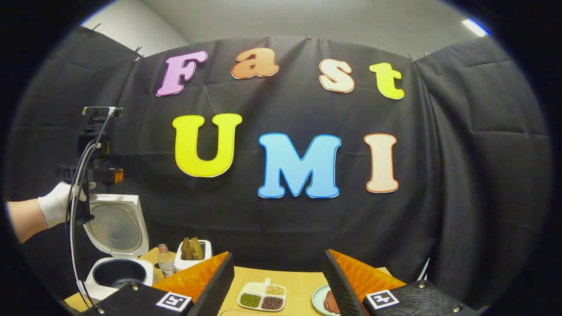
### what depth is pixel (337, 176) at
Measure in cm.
76.3 cm

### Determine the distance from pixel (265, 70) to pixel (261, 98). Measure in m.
0.180 m

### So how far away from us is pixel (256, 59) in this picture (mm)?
804 mm

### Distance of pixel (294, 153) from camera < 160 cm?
Yes

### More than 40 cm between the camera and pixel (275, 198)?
Yes

